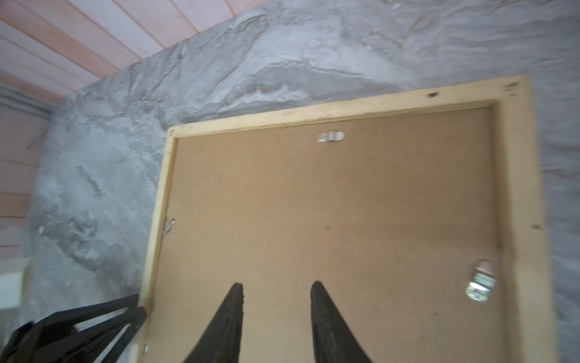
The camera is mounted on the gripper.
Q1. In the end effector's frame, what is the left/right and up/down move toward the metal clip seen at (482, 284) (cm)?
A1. Right: 13.4 cm / down: 2.8 cm

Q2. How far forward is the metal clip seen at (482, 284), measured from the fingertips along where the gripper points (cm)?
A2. About 2.5 cm

